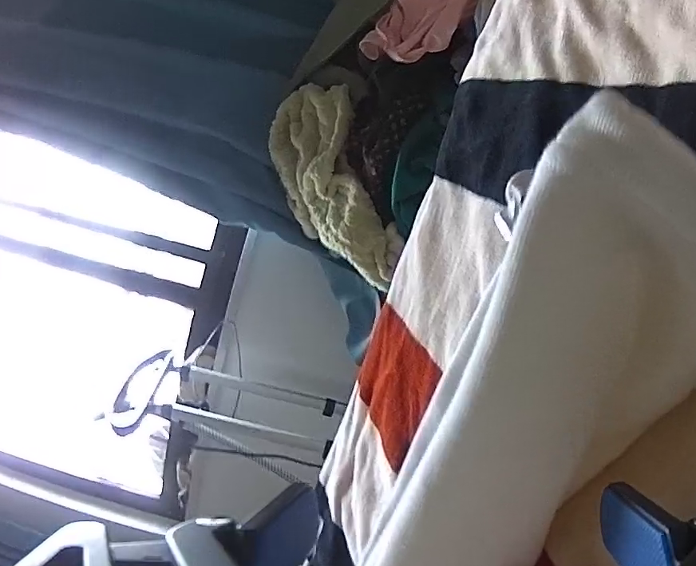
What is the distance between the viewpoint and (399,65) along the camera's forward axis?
48.44 inches

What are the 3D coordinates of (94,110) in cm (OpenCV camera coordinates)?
(-74.2, -50.4, 156.2)

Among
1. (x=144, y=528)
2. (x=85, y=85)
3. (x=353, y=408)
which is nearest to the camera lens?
(x=353, y=408)

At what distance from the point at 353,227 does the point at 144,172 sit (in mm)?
690

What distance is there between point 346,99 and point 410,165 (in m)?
0.281

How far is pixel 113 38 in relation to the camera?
5.053ft

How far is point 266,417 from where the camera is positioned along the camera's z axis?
5.662 feet

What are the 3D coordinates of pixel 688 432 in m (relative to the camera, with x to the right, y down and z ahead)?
(0.110, 0.047, 0.166)

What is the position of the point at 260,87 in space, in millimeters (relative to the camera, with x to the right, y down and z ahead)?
(-255, -543, 1588)

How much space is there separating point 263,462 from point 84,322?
2.579 feet

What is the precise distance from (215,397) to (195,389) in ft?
0.216

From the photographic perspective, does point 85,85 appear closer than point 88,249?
Yes

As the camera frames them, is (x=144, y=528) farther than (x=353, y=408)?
Yes

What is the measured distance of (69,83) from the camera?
154.5 centimetres

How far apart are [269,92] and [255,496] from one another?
4.013 feet

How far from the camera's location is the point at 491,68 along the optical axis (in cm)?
46.1

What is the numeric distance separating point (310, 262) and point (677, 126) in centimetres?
154.2

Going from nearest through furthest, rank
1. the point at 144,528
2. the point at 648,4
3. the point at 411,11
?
the point at 648,4 < the point at 411,11 < the point at 144,528

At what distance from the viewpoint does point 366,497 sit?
510 mm

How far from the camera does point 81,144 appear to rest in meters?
1.561

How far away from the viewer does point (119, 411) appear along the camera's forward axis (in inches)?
57.27

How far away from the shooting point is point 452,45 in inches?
45.32

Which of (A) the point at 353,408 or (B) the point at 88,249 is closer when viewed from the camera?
(A) the point at 353,408
